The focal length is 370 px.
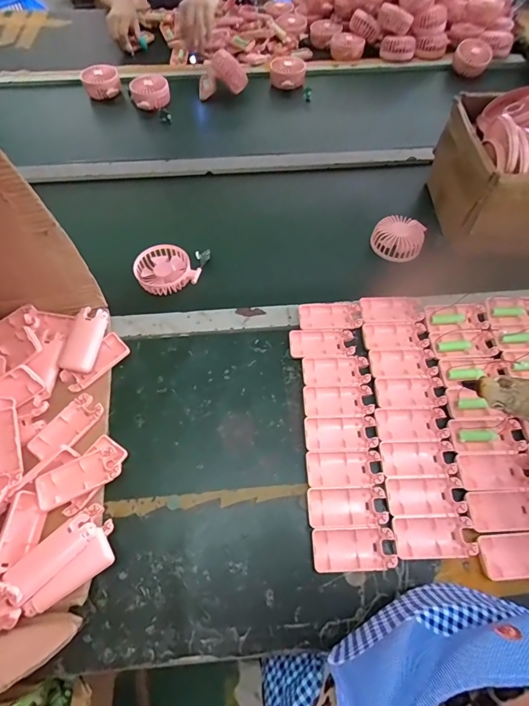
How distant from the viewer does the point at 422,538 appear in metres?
0.437

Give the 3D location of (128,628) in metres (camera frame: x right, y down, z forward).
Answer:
(-0.148, 0.299, 0.404)

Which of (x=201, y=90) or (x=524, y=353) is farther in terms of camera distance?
(x=201, y=90)

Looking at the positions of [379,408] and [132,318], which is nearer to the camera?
[379,408]

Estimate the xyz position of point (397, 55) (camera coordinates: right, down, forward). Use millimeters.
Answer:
(349, -778, 974)

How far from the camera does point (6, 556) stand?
41.3 centimetres

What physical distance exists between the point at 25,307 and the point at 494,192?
2.296ft

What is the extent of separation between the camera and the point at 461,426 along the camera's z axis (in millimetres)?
491

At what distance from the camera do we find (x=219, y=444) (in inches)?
19.45

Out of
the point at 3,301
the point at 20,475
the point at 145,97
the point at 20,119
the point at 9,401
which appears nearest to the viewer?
the point at 20,475

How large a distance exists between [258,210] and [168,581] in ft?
2.651

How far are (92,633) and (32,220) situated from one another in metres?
0.459

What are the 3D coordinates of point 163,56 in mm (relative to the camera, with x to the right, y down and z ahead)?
(-282, -827, 1037)

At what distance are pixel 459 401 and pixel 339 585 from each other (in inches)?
11.11

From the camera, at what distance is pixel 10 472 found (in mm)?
427

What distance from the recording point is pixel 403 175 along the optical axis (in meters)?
0.755

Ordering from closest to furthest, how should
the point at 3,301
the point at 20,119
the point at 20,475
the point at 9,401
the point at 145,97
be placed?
the point at 20,475 → the point at 9,401 → the point at 3,301 → the point at 145,97 → the point at 20,119

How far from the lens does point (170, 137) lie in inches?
39.13

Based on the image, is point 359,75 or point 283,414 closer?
point 283,414

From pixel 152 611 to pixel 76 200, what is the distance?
829 millimetres

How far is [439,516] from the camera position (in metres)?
0.445

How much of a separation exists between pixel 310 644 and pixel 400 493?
193 millimetres

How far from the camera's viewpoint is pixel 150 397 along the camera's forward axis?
525 millimetres
